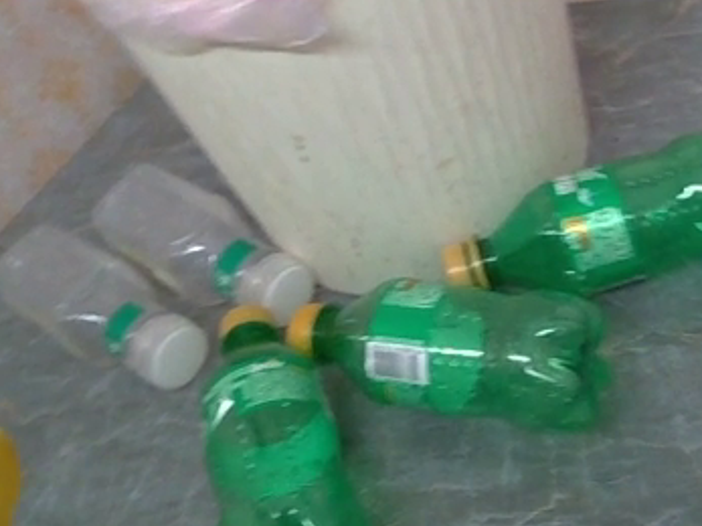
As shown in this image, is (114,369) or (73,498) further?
(114,369)

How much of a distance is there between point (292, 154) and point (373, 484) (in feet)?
0.53

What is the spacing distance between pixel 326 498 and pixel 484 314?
100 mm

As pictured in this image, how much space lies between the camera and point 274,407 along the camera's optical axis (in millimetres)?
366

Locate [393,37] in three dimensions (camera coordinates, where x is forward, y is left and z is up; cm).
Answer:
(33.7, -1.8, 9.8)

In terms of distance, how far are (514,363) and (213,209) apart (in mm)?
243

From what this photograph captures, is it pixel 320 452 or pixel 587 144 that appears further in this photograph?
pixel 587 144

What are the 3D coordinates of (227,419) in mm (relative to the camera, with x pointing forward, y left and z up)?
(368, 54, -69)

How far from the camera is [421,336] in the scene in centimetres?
35.7

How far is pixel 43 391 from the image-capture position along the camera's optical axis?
536 mm

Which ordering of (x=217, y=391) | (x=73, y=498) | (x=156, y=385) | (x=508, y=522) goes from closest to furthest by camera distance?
1. (x=508, y=522)
2. (x=217, y=391)
3. (x=73, y=498)
4. (x=156, y=385)

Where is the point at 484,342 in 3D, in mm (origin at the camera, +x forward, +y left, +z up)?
(343, -58, -34)

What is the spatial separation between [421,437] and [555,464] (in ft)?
0.22

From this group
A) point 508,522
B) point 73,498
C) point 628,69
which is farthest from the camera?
point 628,69

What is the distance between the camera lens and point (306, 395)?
0.38 metres

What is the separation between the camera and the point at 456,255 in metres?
0.41

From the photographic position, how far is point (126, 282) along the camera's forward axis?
501mm

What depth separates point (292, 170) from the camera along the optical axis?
1.303ft

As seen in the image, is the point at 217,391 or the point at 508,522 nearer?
the point at 508,522

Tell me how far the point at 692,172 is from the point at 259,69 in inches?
8.18

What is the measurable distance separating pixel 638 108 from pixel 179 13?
30.9cm

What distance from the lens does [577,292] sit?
39.0cm

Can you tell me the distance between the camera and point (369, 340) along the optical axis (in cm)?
37.1
